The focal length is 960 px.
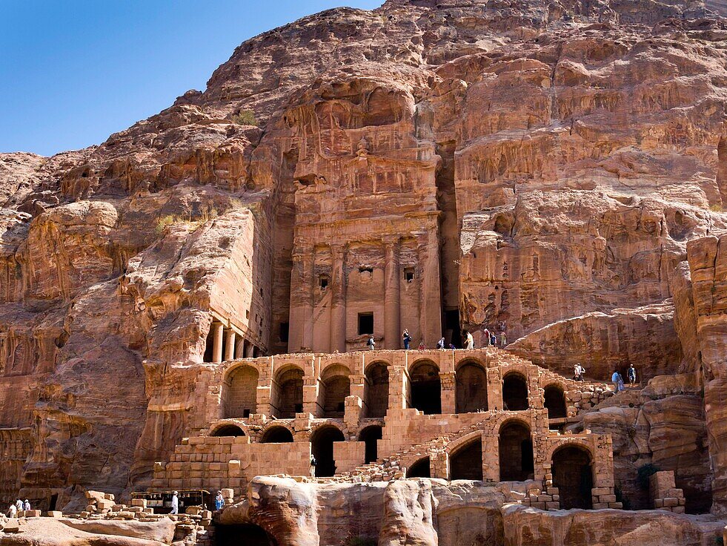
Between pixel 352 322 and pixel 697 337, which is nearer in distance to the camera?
pixel 697 337

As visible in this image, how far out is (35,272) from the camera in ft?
194

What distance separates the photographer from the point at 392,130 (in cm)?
6089

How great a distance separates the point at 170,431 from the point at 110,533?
11.4 m

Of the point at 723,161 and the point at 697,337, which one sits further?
the point at 723,161

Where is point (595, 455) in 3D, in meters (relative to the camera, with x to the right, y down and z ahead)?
(9.37, 7.35, 38.61)

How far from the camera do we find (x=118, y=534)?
36.5 metres

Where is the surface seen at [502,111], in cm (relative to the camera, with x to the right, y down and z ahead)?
(859, -994, 5899)

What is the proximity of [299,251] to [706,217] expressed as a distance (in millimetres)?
23867

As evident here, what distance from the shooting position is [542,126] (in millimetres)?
58186

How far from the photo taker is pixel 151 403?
157ft

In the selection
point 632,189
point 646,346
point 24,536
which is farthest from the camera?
point 632,189

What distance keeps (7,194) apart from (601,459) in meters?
48.4

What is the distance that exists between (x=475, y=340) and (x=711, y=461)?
1674 centimetres

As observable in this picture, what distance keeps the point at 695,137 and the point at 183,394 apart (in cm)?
3254

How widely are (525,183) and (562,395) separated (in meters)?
15.4

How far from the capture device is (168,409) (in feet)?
157

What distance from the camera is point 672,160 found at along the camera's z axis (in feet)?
181

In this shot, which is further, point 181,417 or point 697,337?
point 181,417

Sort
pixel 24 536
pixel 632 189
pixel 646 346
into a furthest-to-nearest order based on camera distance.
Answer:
pixel 632 189, pixel 646 346, pixel 24 536

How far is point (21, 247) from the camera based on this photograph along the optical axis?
60.1m

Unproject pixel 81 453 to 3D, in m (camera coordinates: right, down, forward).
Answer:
(-14.04, 8.98, 47.75)

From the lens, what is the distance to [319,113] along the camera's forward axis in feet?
205
